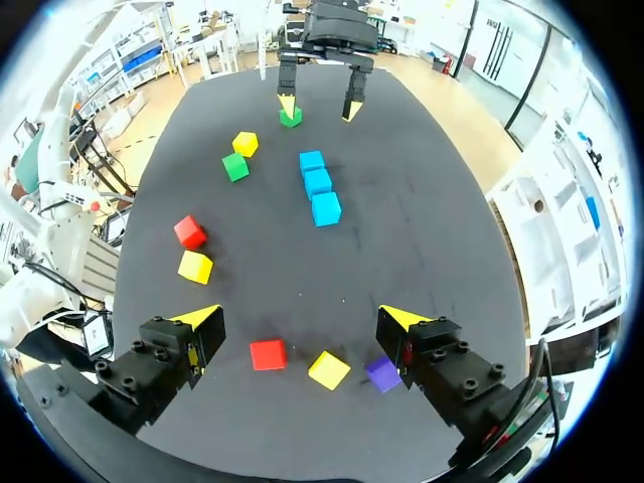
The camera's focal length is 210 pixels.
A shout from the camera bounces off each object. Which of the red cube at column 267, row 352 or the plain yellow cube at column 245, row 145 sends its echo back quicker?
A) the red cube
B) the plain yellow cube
A)
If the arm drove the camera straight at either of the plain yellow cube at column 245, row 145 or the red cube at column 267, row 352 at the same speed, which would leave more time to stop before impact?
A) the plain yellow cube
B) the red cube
A)
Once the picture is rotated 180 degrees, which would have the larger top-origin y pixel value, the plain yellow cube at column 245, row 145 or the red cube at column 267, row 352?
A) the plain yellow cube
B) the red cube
A)
